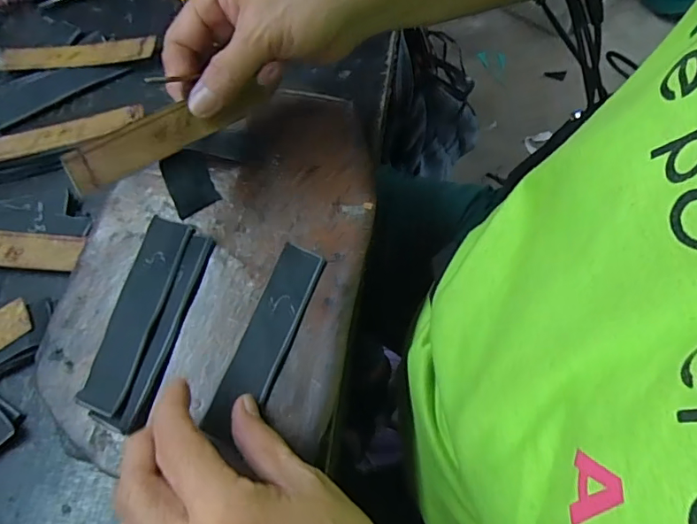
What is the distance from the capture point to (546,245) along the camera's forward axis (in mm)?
228

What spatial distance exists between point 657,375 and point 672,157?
77mm

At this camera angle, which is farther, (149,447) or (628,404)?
(149,447)

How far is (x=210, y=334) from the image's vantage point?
0.286 metres

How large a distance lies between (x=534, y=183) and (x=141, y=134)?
0.212 m

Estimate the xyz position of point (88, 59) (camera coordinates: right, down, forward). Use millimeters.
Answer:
(-210, -164, 402)

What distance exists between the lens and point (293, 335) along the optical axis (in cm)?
28.3

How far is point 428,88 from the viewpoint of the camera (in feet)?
2.658

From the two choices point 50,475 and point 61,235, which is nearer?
point 50,475

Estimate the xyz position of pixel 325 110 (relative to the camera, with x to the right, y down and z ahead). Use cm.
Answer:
(-1.6, -11.0, 36.0)

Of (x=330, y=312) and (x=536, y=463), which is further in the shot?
(x=330, y=312)

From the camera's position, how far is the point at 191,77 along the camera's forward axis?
0.285 meters

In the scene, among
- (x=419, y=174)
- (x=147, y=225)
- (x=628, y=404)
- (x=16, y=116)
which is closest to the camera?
(x=628, y=404)

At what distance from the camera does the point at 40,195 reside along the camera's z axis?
1.134ft

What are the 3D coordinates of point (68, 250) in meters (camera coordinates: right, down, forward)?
(-0.181, -0.008, 0.321)

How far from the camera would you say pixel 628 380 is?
179 millimetres

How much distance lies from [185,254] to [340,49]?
15.5cm

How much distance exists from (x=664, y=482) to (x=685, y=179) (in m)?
0.098

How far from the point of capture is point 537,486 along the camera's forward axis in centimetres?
21.9

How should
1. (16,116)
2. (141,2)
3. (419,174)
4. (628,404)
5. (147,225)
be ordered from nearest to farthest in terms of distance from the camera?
(628,404), (147,225), (16,116), (141,2), (419,174)

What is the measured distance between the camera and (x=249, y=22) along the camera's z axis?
0.853ft

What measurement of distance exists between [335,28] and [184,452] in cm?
22.6

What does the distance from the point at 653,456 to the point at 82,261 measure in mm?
309
